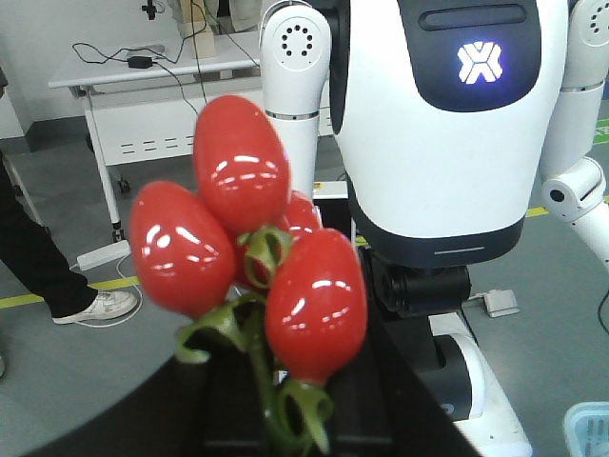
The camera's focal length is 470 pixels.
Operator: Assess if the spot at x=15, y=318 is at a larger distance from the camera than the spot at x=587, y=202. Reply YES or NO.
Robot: YES
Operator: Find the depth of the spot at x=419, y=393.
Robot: Roughly 3.4in
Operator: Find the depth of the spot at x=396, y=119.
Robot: Roughly 24.0in
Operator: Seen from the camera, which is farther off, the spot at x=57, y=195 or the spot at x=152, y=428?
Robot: The spot at x=57, y=195
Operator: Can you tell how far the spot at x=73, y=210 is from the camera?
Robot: Roughly 100.4in
